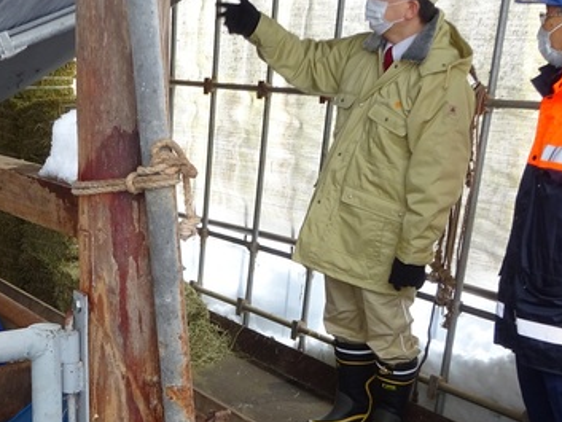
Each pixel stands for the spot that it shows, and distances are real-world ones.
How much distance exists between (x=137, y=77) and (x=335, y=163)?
2.19 meters

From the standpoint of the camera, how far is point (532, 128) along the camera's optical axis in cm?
339

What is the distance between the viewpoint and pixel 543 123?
2.58 m

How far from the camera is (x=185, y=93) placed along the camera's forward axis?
504 centimetres

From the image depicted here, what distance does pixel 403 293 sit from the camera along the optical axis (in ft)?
11.3

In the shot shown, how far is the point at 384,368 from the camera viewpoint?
11.8 feet

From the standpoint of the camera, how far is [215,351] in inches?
184

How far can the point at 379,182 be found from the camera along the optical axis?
129 inches

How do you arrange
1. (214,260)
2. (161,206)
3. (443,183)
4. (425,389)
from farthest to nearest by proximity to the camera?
(214,260) > (425,389) > (443,183) > (161,206)

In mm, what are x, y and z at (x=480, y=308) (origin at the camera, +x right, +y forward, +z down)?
(858, 3639, 428)

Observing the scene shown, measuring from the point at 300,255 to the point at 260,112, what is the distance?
133cm

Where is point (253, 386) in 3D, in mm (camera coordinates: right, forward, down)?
(-148, 4362, 955)

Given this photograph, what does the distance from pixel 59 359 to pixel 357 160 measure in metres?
2.13

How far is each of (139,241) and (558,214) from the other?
1.48m

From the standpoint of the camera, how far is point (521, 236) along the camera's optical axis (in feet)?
8.36

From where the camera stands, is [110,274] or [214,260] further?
[214,260]

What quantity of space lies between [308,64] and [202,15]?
154cm

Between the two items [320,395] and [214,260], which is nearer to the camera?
[320,395]

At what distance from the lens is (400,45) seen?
10.7 feet

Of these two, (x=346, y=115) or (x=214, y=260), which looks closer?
(x=346, y=115)

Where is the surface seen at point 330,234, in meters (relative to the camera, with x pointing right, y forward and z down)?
(0.20, 3.38, 0.10)

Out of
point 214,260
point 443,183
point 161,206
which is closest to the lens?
point 161,206

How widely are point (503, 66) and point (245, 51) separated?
161 centimetres
